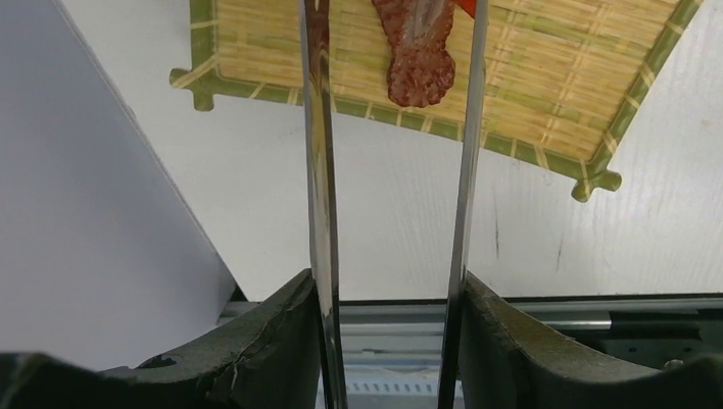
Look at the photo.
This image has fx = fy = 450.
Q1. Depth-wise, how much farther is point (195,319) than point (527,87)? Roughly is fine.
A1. 189 millimetres

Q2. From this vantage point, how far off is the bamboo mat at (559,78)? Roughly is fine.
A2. 202 millimetres

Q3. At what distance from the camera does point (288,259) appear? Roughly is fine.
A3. 336 millimetres

